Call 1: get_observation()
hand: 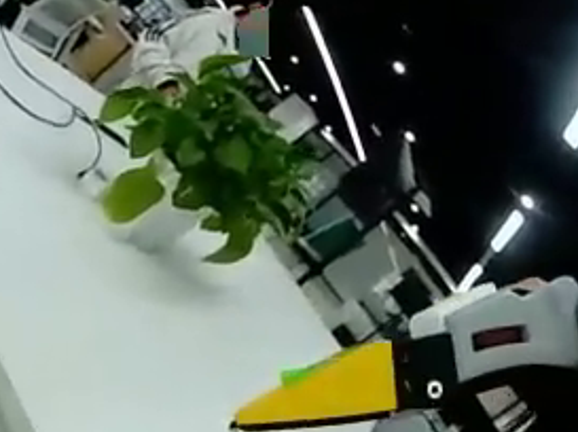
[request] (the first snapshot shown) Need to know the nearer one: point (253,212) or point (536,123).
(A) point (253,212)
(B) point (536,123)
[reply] A
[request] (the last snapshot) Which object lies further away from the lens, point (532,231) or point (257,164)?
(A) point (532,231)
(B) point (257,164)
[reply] A
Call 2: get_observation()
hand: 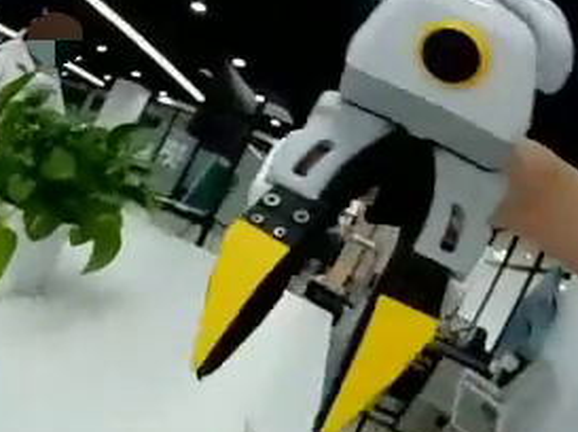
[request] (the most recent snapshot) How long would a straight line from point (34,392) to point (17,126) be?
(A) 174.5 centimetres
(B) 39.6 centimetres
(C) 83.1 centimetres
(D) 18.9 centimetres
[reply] B
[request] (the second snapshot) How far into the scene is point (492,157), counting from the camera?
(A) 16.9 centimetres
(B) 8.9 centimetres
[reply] A
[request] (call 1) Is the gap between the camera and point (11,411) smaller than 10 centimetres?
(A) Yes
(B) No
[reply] B
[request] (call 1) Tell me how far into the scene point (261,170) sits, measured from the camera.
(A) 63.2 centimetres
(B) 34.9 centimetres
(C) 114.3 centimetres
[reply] A
